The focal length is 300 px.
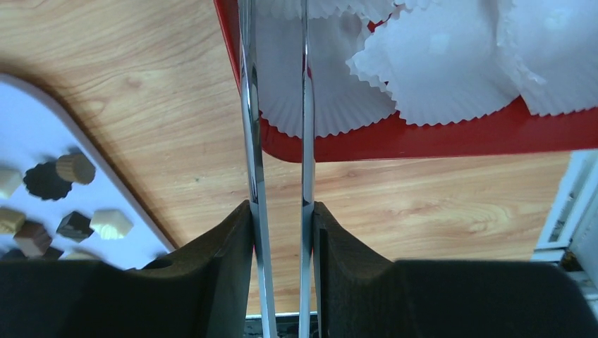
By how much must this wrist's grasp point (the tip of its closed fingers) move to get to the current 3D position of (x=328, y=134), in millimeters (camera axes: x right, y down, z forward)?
(25, -38, 26)

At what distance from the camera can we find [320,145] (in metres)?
0.170

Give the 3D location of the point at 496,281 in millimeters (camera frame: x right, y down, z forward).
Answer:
(21, 12, 32)

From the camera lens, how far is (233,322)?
10.2cm

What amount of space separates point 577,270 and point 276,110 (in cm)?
40.0

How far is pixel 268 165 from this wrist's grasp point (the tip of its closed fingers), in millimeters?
84

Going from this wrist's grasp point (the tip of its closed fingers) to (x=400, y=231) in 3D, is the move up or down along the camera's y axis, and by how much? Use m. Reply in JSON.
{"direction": "down", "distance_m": 0.039}

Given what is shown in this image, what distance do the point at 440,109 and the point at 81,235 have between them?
321 millimetres

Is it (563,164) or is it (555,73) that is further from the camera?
(563,164)

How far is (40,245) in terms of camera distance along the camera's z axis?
0.998 feet

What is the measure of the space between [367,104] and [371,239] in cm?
15.6

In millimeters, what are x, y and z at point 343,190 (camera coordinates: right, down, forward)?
(38, 19, 243)

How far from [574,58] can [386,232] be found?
18.1 centimetres

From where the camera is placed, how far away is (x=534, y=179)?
220 millimetres

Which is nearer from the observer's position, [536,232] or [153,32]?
[153,32]

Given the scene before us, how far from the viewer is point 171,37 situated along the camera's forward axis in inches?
6.50

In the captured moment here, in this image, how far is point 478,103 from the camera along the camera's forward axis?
0.172 metres

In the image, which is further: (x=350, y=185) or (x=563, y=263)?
(x=563, y=263)

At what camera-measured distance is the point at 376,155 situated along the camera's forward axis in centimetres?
16.2

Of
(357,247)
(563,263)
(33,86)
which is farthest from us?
(563,263)

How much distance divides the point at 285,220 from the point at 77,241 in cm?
20.6

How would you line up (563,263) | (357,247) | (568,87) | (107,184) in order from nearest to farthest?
(357,247)
(568,87)
(107,184)
(563,263)

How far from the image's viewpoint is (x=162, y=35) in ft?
0.540

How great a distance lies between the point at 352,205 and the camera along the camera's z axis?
25.4cm

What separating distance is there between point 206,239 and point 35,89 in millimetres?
174

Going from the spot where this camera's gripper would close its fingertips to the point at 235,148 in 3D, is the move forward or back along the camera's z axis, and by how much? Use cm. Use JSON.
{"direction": "forward", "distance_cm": 7.0}

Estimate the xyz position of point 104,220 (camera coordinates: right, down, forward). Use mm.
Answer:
(-173, 48, 273)
